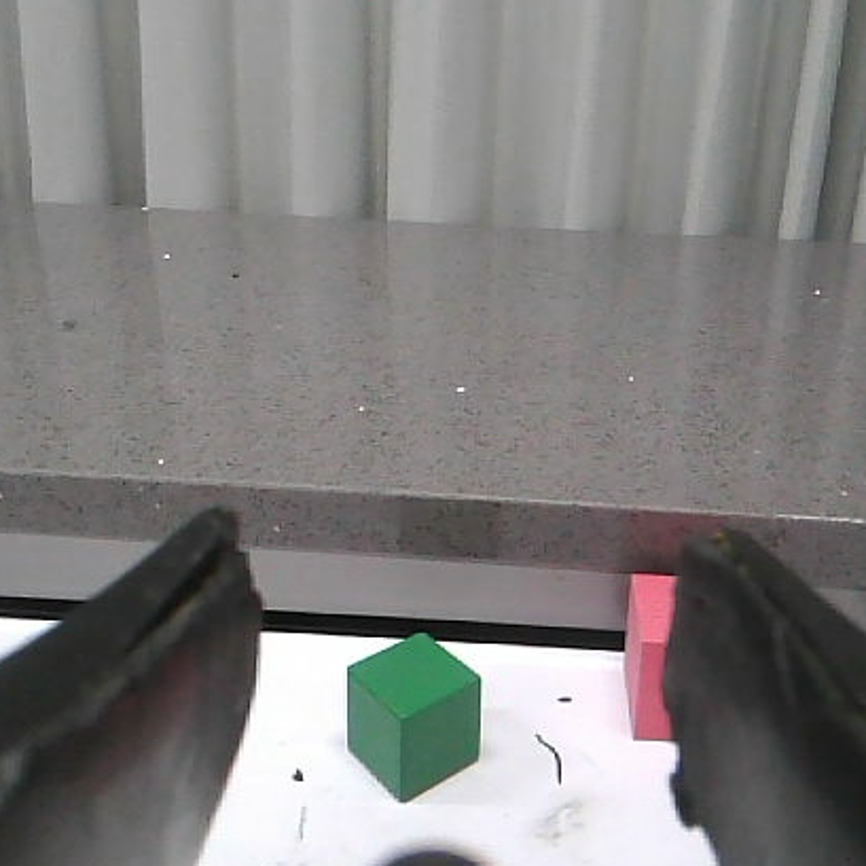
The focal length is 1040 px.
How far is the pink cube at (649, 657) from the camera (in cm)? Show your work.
True size ≈ 8.1 cm
Edges: (648, 738), (650, 577)
Size in the image = √((650 − 648)² + (738 − 577)²) = 161 px
Distance from the camera = focal length × true size / size in the image = 1040 × 8.1 / 161 = 52.3 cm
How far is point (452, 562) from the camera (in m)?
0.597
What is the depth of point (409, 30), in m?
1.114
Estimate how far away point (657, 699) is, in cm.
52.6
